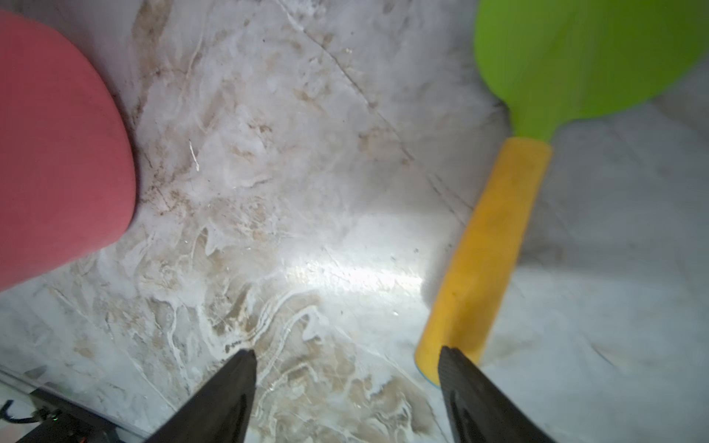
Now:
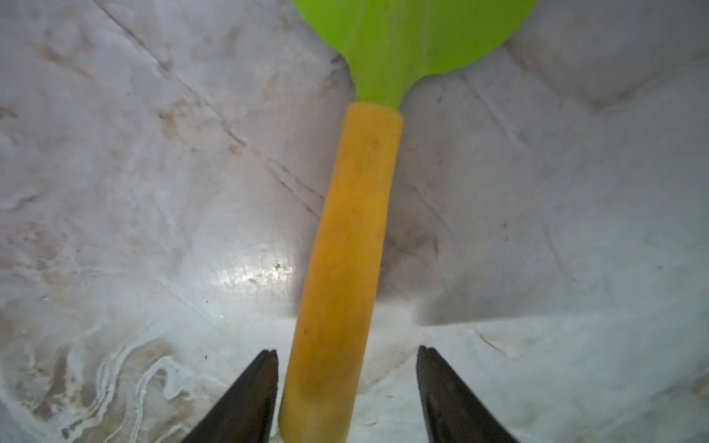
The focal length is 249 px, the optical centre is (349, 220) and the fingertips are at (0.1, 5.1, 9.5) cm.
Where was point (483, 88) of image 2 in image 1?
[625, 130]
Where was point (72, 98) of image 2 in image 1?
[307, 122]
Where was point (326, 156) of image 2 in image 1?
[475, 172]
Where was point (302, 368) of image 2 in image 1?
[448, 320]
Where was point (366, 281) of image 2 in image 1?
[507, 265]
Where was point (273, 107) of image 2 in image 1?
[441, 135]
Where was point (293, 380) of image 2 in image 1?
[437, 328]
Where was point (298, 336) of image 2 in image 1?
[445, 298]
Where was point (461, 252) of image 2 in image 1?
[583, 262]
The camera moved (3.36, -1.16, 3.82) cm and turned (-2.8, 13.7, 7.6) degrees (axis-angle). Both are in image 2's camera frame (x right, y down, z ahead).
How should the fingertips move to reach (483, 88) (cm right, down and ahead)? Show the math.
In image 1: (625, 130)
Lens distortion: small
Corrected for the turn = (625, 130) rotated by (2.8, -13.7, -7.6) degrees = (511, 108)
Disparity in x = 511 - 483 = 28 px
Pixels from centre = 511 - 349 = 162 px
Depth = (focal length · move right - pixels from centre · move ahead) / disparity = (249 · 3.36 - 162 · 3.82) / 28 = (836.64 - 618.84) / 28 = 217.8 / 28 = 7.8 cm
Right of the camera ≈ 4.2 cm
Down from the camera ≈ -3.9 cm
Offset = (right, down, depth) - fingertips = (4.2, -3.9, 7.8) - (0.1, 5.1, 9.5) = (4.1, -9.0, -1.7) cm
Would closing now pinch that exact spot? no
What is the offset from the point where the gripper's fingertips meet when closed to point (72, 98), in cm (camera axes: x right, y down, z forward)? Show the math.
In image 1: (307, 122)
Lens distortion: small
Corrected for the turn = (307, 122) rotated by (2.8, -13.7, -7.6) degrees = (225, 110)
Disparity in x = 225 - 72 = 153 px
Pixels from centre = 225 - 349 = -124 px
Depth = (focal length · move right - pixels from centre · move ahead) / disparity = (249 · 3.36 - (-124) · 3.82) / 153 = (836.64 - (-473.68)) / 153 = 1310.32 / 153 = 8.6 cm
Right of the camera ≈ -9.6 cm
Down from the camera ≈ -3.9 cm
Offset = (right, down, depth) - fingertips = (-9.6, -3.9, 8.6) - (0.1, 5.1, 9.5) = (-9.7, -9.0, -0.9) cm
Would closing now pinch that exact spot? no
